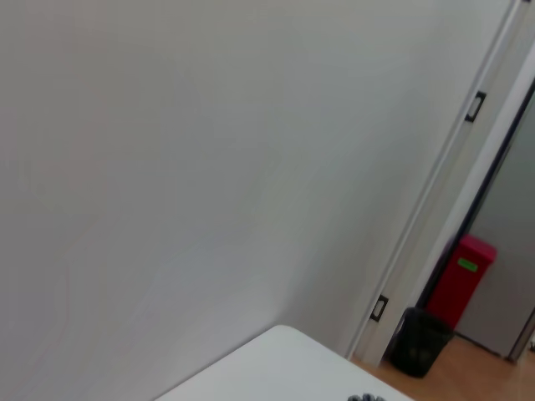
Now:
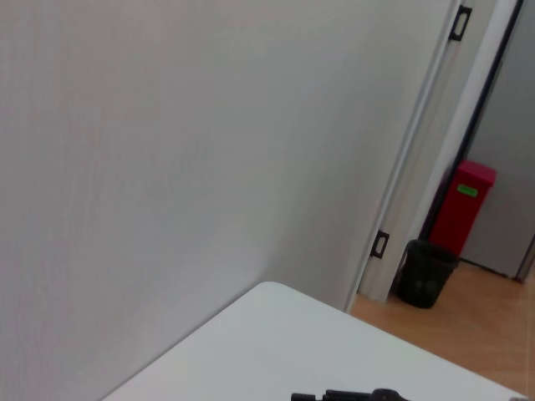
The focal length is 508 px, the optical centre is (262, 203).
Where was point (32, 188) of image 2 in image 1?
[128, 213]
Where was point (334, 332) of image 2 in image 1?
[343, 380]
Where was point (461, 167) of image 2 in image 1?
[462, 241]
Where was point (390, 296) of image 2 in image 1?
[384, 361]
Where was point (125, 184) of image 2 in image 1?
[191, 219]
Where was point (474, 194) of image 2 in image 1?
[474, 269]
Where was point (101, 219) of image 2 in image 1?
[168, 246]
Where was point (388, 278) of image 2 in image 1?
[383, 343]
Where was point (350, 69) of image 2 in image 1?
[378, 140]
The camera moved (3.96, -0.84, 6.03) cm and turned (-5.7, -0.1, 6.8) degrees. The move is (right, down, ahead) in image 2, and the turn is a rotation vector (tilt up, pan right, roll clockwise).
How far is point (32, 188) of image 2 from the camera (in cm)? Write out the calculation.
Same point in image 1: (128, 213)
Lens distortion: small
Without the rotation = (128, 213) rotated by (5.7, 0.1, -6.8) degrees = (128, 178)
Shift in x = 128 - 32 = 96 px
Pixels from centre = 128 - 262 = -134 px
Depth = (focal length × move right - pixels from centre × move ahead) / shift = (508 × 3.96 - (-134) × 6.03) / 96 = (2011.68 - (-808.02)) / 96 = 2819.7 / 96 = 29.4 cm
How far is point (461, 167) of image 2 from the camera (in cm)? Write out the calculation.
Same point in image 1: (462, 241)
Lens distortion: small
Without the rotation = (462, 241) rotated by (5.7, 0.1, -6.8) degrees = (463, 167)
Shift in x = 463 - 461 = 2 px, too small to triangulate
Depth by eye ≈ 264.0 cm
